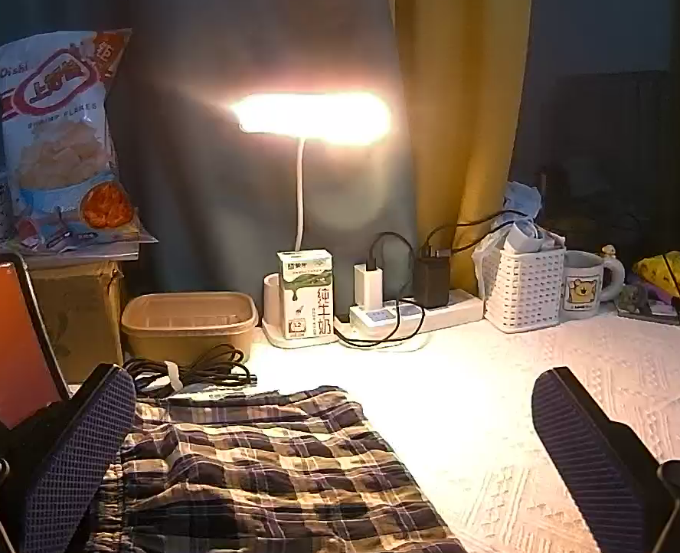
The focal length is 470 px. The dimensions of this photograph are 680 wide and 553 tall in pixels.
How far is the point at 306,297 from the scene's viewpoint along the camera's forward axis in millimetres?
571

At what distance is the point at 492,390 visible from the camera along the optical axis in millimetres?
476

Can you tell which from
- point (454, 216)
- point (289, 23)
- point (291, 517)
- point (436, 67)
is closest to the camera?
point (291, 517)

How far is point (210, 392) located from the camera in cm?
47.1

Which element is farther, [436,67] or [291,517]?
[436,67]

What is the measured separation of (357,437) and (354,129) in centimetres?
31.9

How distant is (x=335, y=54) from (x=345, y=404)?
0.370 metres

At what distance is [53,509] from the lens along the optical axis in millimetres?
65

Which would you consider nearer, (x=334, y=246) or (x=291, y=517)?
(x=291, y=517)

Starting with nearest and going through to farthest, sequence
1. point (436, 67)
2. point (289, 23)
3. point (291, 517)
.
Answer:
point (291, 517) → point (289, 23) → point (436, 67)

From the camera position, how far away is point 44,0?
17.44 inches

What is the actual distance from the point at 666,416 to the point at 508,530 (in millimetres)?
231

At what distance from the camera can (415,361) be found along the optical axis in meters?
0.548

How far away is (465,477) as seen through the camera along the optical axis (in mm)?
352

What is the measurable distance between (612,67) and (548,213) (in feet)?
1.201

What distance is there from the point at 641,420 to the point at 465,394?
19.2 cm

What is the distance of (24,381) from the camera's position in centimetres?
34.9

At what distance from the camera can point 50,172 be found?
45.3 cm

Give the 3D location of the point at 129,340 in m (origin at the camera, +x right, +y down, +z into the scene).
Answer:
(-0.236, 0.075, 0.490)

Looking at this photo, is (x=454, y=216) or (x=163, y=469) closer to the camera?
(x=163, y=469)

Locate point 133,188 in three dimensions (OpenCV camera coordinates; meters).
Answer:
(-0.266, -0.110, 0.555)

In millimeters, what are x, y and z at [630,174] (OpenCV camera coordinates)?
(565, -186, 769)

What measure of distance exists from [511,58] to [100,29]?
53.3 cm
